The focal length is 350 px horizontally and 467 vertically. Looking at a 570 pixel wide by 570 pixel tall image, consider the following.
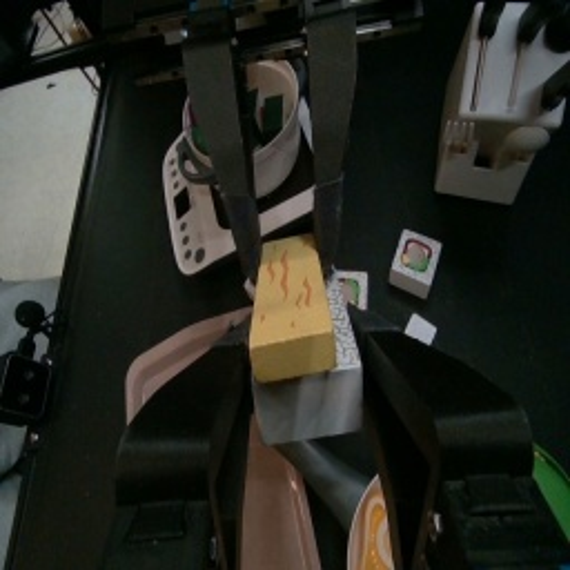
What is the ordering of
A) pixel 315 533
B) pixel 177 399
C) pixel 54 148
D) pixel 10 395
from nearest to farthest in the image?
pixel 177 399 → pixel 315 533 → pixel 10 395 → pixel 54 148

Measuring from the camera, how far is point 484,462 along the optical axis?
0.235 feet

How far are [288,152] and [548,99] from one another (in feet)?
0.69

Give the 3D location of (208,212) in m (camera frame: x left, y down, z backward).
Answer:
(0.084, -0.056, -0.373)

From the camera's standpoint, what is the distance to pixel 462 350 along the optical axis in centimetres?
30.5

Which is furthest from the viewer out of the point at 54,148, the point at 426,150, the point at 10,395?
the point at 54,148

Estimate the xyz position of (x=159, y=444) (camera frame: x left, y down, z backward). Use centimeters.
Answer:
(2.6, 2.5, -7.2)

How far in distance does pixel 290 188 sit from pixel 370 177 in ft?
0.32

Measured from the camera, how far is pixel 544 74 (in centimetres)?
26.1

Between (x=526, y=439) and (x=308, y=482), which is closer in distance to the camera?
(x=526, y=439)

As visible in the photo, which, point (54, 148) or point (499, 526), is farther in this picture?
point (54, 148)

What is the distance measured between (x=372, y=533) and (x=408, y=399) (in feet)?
0.65

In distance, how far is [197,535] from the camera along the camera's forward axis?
0.220 ft

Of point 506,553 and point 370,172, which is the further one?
point 370,172

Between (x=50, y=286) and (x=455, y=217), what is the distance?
651mm

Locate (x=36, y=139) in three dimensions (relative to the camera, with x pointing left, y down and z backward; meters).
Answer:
(1.242, -0.537, -1.718)

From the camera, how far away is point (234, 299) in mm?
364

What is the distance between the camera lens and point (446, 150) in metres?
0.33

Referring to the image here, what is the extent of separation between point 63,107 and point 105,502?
6.426 feet

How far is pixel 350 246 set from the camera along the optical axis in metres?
0.37

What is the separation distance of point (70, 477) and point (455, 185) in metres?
0.42

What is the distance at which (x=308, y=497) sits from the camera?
0.931 feet

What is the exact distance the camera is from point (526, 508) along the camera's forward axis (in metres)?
0.07
